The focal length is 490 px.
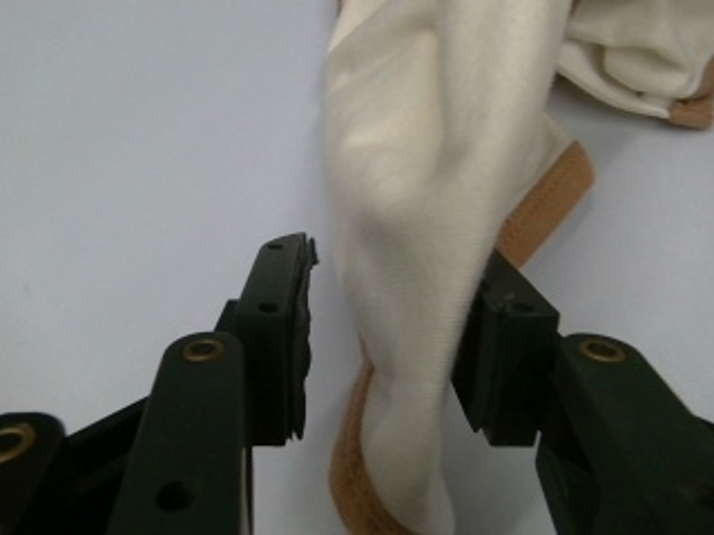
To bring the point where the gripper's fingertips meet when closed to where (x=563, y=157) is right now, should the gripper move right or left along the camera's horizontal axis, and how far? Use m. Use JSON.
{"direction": "right", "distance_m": 0.052}

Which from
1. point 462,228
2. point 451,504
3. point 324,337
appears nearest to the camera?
point 462,228

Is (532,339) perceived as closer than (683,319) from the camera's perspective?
Yes

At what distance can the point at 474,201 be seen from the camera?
85 millimetres

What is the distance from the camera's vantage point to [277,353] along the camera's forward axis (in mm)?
77

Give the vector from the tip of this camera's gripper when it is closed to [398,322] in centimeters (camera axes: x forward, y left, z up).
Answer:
(-2.5, -0.2, -0.2)

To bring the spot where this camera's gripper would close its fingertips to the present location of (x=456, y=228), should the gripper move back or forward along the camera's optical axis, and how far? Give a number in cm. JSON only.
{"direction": "back", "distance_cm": 2.9}

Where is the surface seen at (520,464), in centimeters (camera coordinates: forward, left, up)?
(11.6, -3.9, -4.7)

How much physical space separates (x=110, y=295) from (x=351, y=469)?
101mm

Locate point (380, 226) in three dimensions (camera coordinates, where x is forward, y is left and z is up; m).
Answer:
(0.093, -0.004, 0.008)

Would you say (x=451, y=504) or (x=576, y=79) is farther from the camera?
(x=576, y=79)

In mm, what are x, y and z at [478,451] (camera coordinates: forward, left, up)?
(118, -29, -45)

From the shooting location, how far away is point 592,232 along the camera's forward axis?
5.46 inches

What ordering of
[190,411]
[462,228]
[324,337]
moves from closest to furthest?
1. [190,411]
2. [462,228]
3. [324,337]

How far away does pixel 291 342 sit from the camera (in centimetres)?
7.8

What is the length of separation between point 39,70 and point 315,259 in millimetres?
180

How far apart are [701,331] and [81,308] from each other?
178 millimetres

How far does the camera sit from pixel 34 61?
0.217m

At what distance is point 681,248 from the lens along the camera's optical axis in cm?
13.3

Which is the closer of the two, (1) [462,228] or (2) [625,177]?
(1) [462,228]

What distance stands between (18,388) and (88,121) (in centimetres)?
10.9

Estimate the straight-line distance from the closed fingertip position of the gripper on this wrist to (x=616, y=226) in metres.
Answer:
0.074

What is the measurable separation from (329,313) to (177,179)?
0.079 metres

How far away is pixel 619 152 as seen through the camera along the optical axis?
0.489 feet

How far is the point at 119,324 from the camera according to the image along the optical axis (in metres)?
0.149

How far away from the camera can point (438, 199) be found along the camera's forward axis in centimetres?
8.7

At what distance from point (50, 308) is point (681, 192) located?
197mm
